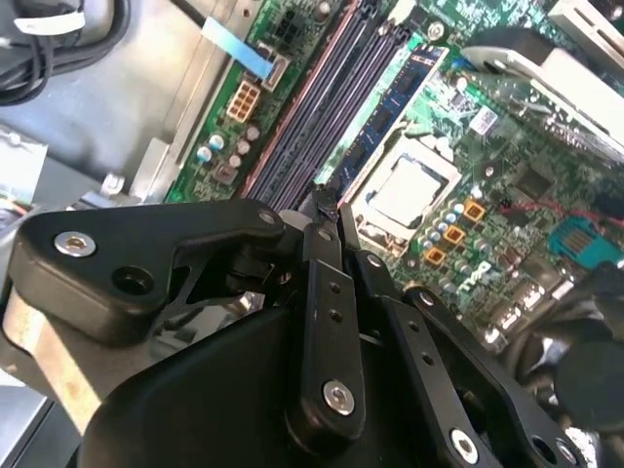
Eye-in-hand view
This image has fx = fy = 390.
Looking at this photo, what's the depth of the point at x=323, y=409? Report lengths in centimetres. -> Somewhere near 6.0 cm.
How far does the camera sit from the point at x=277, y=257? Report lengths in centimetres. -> 11.1 cm or so.
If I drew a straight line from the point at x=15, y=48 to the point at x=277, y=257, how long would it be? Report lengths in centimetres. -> It comes to 20.1 cm.
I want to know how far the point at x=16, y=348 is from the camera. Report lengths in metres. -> Estimated at 0.072 m.
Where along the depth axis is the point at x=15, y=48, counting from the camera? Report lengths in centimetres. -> Depth: 20.1 cm.
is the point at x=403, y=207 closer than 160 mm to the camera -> no
